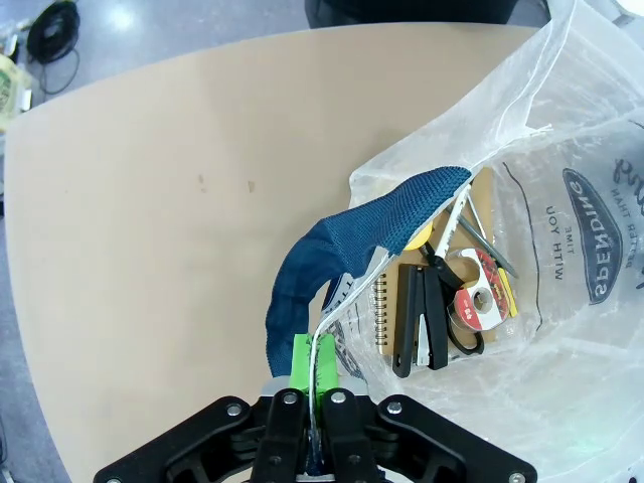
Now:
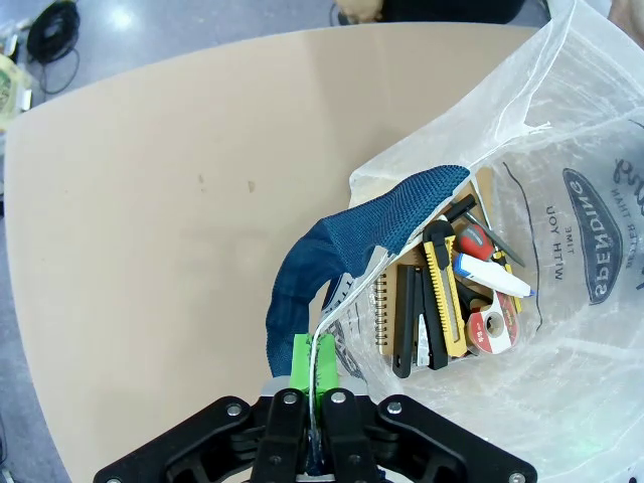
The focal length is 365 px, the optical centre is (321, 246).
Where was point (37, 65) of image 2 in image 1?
[37, 65]
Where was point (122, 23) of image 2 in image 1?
[122, 23]
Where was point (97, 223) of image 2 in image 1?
[96, 224]
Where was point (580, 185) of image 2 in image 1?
[579, 185]
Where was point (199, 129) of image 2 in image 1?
[199, 129]
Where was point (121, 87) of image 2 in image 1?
[121, 87]
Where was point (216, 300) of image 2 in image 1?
[216, 301]
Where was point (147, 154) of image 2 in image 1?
[147, 154]
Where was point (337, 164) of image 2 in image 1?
[337, 165]
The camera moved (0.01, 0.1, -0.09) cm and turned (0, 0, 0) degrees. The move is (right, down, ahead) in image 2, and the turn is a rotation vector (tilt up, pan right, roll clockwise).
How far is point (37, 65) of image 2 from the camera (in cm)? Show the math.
Same point in image 1: (37, 65)
Lens distortion: too large to triangulate
Estimated depth: about 127.1 cm
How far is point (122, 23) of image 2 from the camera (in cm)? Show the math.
Same point in image 1: (122, 23)
Lens distortion: too large to triangulate
Estimated depth: about 129.2 cm
